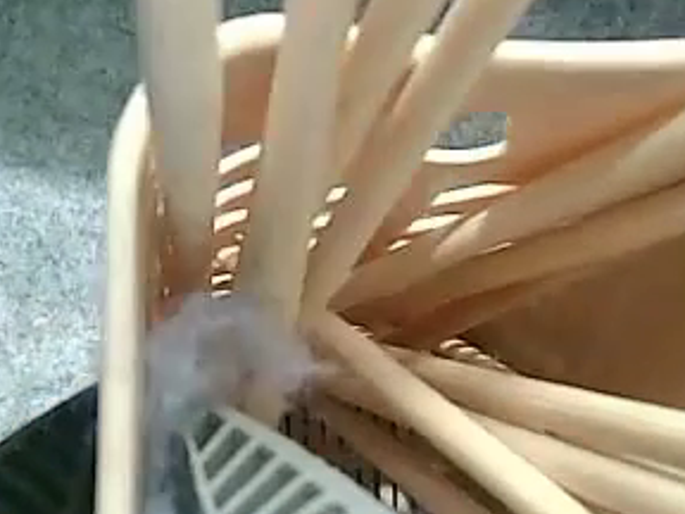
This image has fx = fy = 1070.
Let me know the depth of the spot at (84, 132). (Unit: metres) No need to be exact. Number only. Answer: 0.26
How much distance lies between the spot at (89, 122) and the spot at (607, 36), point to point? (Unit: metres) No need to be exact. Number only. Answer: 0.13
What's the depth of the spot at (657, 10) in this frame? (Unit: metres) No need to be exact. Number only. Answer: 0.29
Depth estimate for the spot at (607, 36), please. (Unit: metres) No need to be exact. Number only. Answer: 0.29
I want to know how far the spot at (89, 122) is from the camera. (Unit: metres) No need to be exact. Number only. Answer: 0.26
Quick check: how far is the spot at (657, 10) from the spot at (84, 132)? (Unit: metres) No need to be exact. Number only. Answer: 0.15
